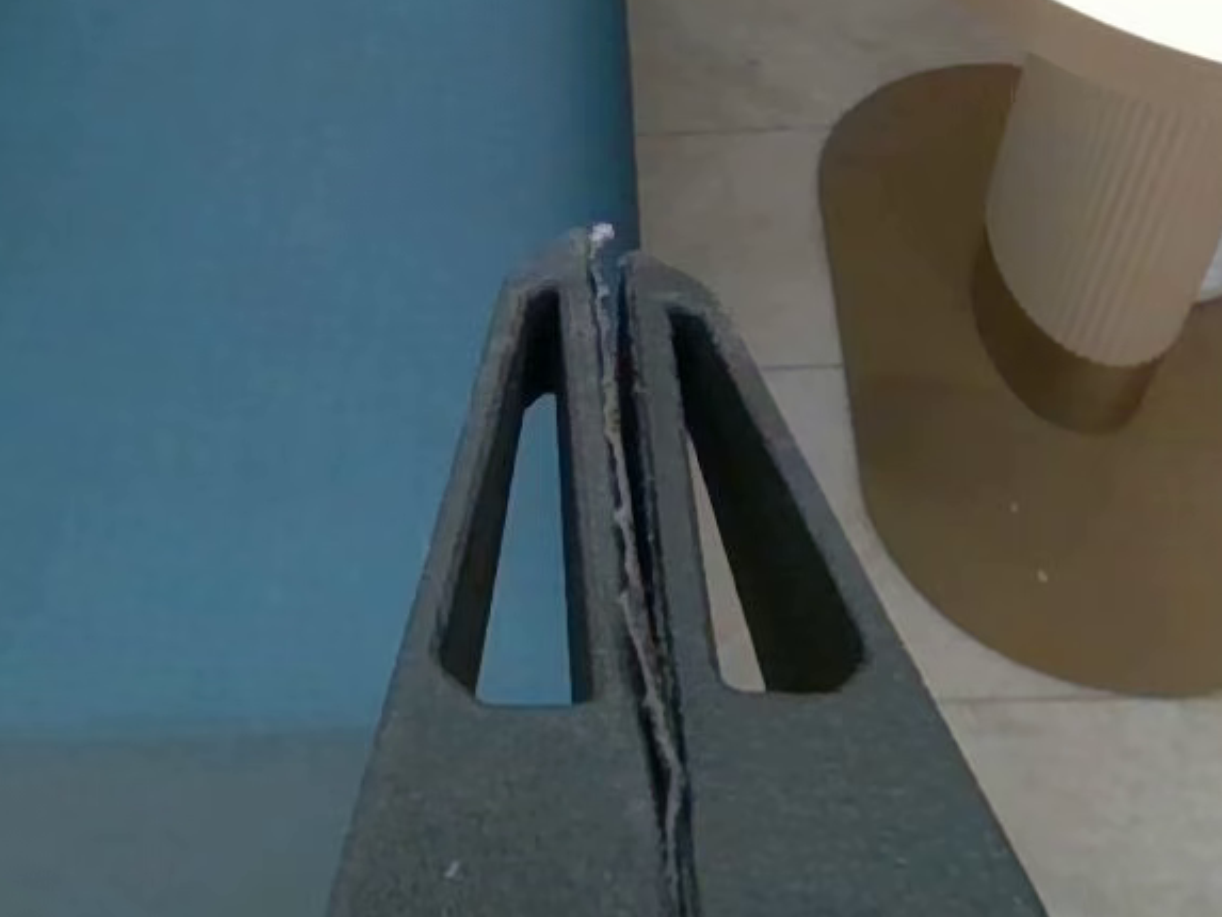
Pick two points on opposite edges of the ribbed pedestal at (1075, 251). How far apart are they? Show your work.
Physical span ≈ 16.9 cm
Edge pixels: (988, 223), (1196, 292)
Apparent span = √((1196 - 988)² + (292 - 223)²) = 219 px
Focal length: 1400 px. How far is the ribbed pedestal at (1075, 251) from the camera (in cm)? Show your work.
Distance = focal length × physical span / apparent span = 1400 × 16.9 / 219 = 108.0 cm
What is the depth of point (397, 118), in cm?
80.3
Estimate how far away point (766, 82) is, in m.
1.526
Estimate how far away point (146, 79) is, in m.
0.853
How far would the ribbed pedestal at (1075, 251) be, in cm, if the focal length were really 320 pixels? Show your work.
Distance = focal length × physical span / apparent span = 320 × 16.9 / 219 = 24.7 cm
